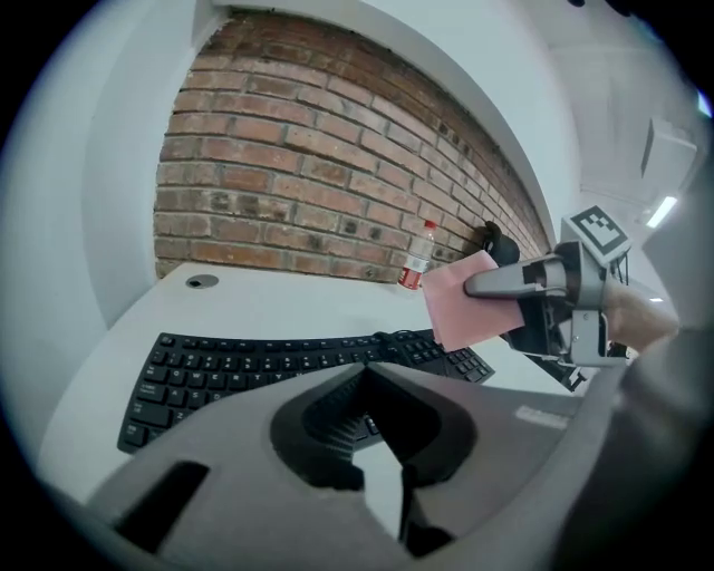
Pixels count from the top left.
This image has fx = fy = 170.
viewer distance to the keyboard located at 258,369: 0.13 m
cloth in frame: Yes
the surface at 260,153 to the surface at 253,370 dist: 0.42 m
